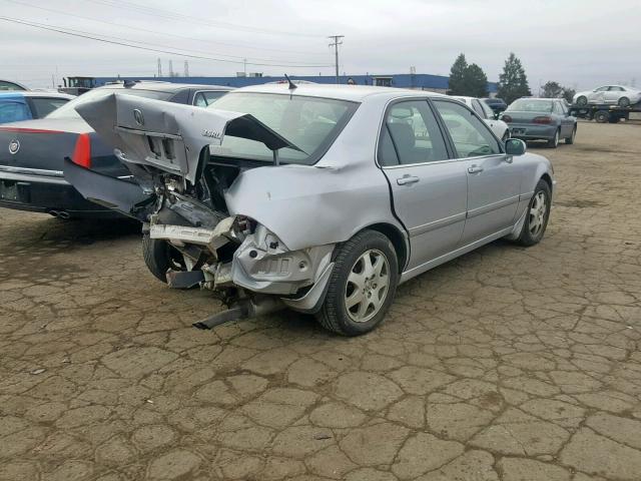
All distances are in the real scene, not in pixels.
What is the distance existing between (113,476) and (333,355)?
1497mm

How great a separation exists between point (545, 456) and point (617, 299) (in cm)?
248

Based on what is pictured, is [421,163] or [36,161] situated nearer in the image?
[421,163]

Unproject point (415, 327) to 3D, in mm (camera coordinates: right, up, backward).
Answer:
(664, -608, -3980)

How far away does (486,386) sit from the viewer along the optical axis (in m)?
3.19

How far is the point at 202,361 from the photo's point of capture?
11.3ft

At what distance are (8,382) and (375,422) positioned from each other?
80.6 inches

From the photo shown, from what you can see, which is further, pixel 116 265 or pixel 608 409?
pixel 116 265

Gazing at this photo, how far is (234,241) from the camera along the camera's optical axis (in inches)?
125

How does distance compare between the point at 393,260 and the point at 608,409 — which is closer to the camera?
the point at 608,409

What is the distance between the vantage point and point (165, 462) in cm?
251

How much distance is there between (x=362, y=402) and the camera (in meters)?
3.01

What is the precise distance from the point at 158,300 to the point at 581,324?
3152 millimetres

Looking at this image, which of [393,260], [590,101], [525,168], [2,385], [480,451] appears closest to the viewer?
[480,451]

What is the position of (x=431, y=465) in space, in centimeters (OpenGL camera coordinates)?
(49, -100, -252)

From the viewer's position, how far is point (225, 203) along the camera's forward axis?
338 cm

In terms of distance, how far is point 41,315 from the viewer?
13.4ft

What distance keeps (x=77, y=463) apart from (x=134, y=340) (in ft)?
4.15

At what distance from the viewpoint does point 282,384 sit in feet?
10.5

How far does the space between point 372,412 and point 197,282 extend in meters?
1.28

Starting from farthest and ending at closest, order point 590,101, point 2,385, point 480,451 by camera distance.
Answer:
point 590,101 → point 2,385 → point 480,451

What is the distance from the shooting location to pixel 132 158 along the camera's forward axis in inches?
143

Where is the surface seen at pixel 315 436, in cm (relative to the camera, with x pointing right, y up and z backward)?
(-2, -94, -272)
